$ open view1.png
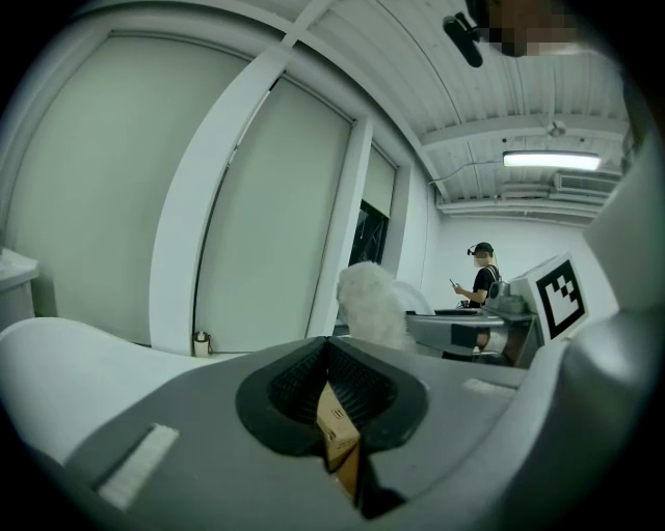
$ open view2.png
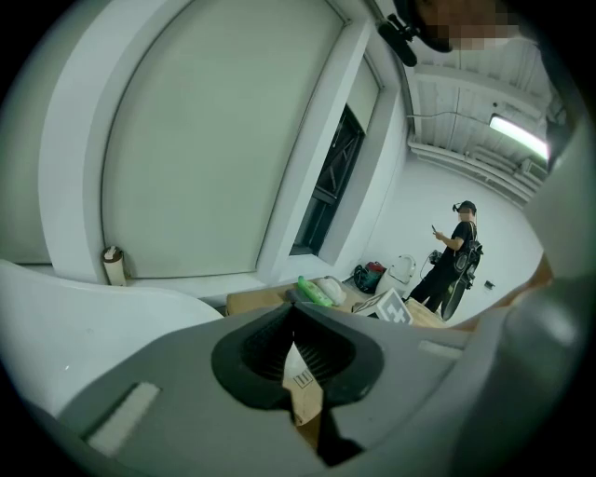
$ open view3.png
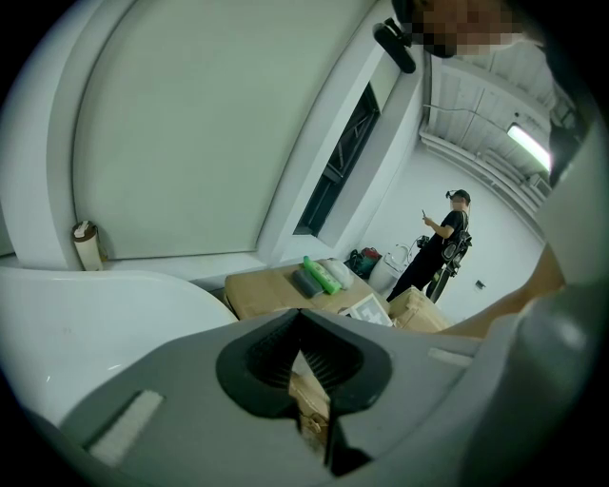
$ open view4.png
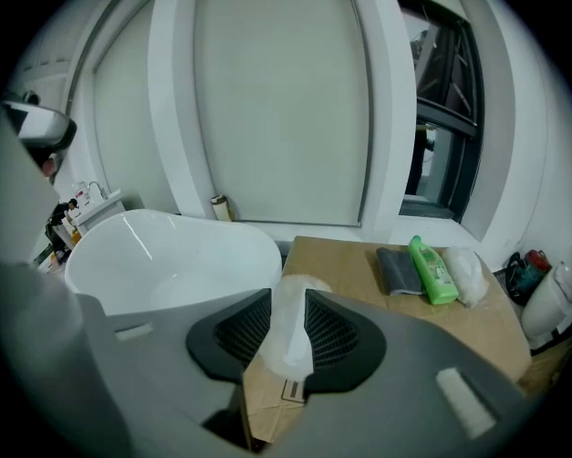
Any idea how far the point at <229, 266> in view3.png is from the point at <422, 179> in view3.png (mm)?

3023mm

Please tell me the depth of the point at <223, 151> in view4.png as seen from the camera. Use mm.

603mm

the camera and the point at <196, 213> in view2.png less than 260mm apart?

Nope

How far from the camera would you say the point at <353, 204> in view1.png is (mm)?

1123mm

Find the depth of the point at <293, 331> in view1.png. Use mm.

1087mm

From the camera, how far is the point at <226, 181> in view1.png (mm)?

732mm

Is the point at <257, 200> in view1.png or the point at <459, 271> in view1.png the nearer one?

The point at <257, 200> in view1.png

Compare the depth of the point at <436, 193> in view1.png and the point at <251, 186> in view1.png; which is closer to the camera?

The point at <251, 186> in view1.png

